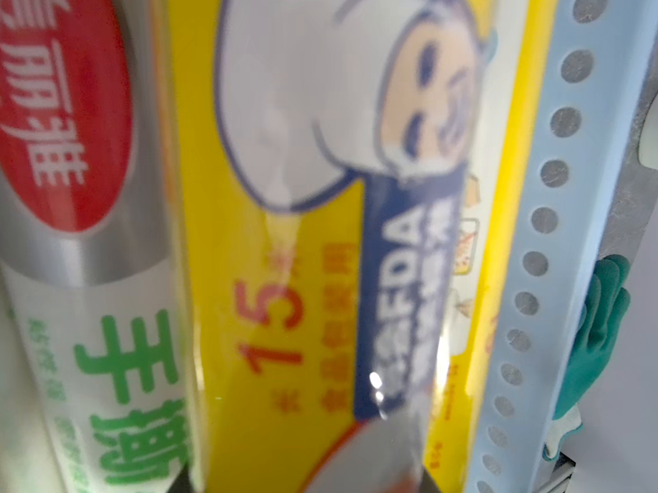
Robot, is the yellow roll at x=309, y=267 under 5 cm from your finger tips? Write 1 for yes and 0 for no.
0
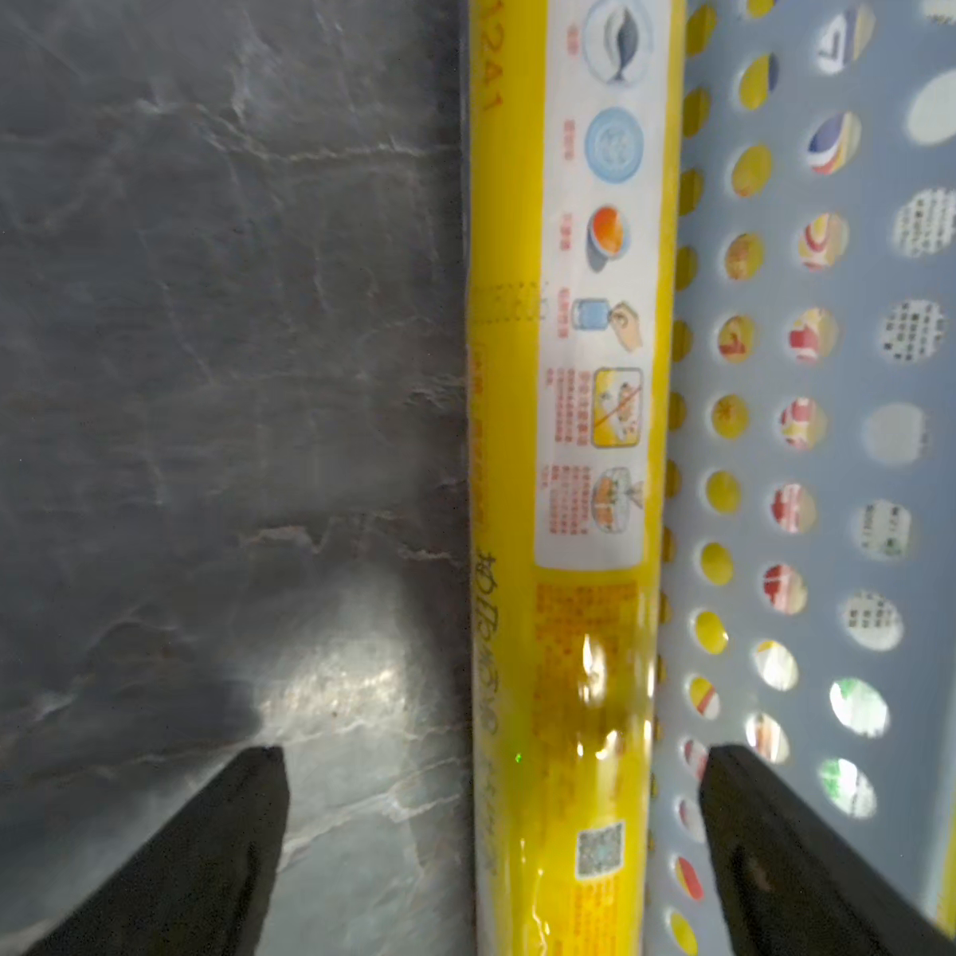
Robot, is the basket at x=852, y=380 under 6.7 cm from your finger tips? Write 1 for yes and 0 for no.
0
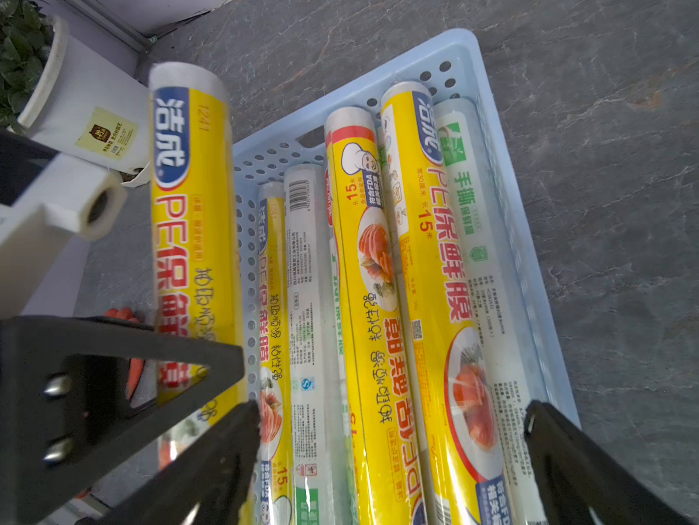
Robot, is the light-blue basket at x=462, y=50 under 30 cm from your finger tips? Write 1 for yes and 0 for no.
1
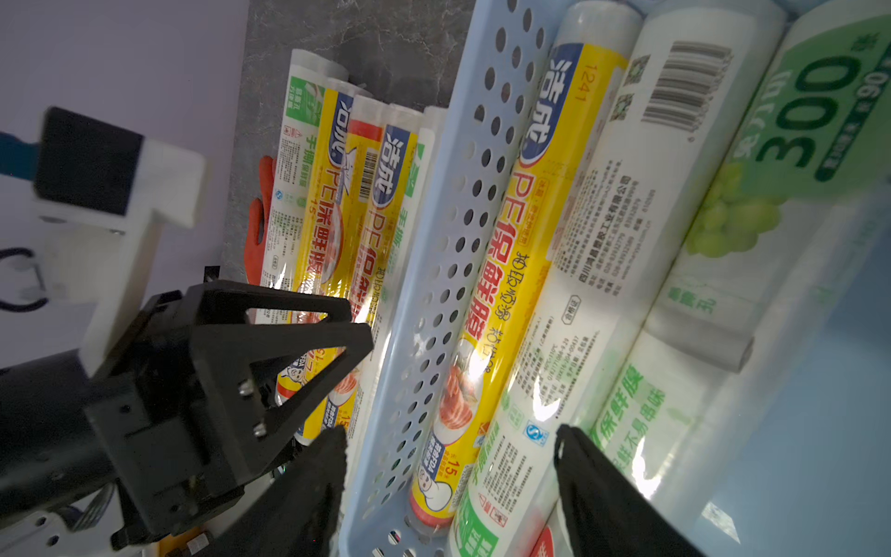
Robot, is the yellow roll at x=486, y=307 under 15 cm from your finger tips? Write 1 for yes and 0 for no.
1
